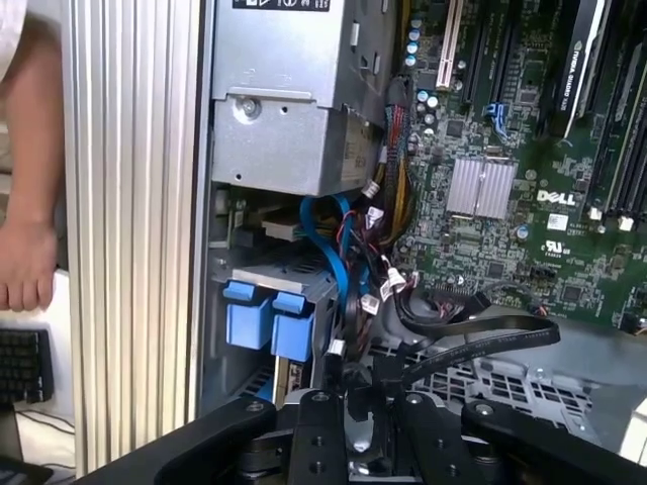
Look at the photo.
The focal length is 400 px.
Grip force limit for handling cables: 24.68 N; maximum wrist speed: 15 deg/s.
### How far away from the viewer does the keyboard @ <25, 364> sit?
66.3 centimeters

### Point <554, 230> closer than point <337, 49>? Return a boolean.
False

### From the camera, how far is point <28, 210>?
60.4 centimeters

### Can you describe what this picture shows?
A black robotic gripper reaches into an open Dell desktop computer with a green circuit board, bundled cables and blue plastic parts, while a person's arm and a keyboard are visible at the left.

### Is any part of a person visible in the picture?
Yes, an arm and hand.

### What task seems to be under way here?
Working on the inside of a desktop computer, perhaps handling its cables.

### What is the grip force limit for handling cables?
24.68 N

